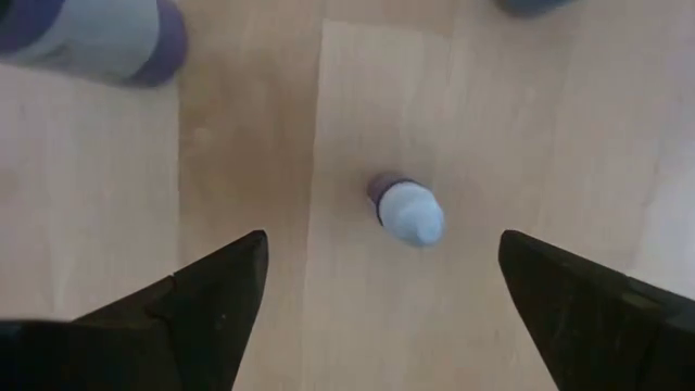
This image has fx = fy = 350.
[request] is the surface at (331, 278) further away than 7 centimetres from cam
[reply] yep
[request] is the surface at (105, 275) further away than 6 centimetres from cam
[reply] yep
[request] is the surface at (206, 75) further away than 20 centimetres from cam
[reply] nope
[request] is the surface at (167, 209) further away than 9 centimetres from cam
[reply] yep
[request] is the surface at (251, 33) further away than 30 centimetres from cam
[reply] nope
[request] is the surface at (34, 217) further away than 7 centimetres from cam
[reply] yep
